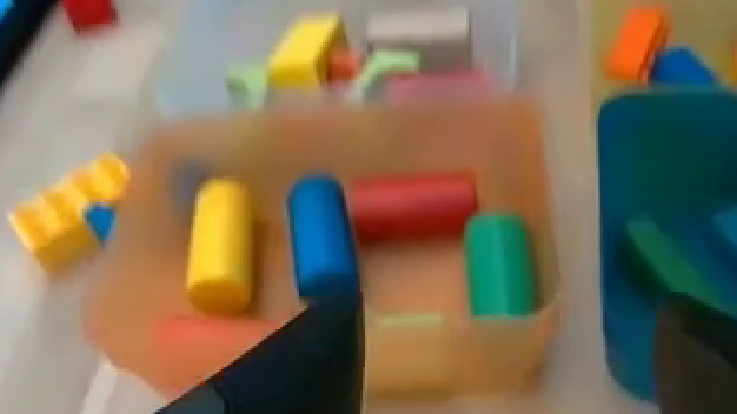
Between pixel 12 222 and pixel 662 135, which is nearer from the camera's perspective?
pixel 662 135

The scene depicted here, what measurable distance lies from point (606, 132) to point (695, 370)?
0.27 m

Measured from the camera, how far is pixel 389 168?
15.15 inches

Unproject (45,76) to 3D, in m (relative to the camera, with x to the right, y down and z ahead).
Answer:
(-0.218, -0.089, 0.529)

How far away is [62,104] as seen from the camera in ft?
1.66

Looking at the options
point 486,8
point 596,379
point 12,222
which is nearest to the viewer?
point 596,379

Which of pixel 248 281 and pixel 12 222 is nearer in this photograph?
pixel 248 281

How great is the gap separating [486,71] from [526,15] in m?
0.08

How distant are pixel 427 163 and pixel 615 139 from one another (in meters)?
0.09

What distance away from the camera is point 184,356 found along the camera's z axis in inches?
12.17

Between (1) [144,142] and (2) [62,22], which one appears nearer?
(1) [144,142]

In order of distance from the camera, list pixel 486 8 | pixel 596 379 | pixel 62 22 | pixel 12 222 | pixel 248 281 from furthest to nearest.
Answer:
pixel 62 22, pixel 486 8, pixel 12 222, pixel 248 281, pixel 596 379

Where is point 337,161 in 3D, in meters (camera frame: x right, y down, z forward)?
(-0.015, -0.023, 0.385)

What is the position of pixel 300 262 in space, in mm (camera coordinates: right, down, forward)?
(-31, 25, 353)

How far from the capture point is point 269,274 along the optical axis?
0.38 meters

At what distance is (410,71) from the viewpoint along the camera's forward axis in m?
0.43

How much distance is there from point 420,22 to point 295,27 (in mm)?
75

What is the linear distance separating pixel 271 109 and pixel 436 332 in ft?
0.48

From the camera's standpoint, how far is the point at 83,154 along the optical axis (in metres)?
0.47

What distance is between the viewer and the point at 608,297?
0.34 meters

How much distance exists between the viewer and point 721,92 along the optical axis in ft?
1.07

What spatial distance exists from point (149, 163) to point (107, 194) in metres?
0.05

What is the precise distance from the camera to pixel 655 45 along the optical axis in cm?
41.8
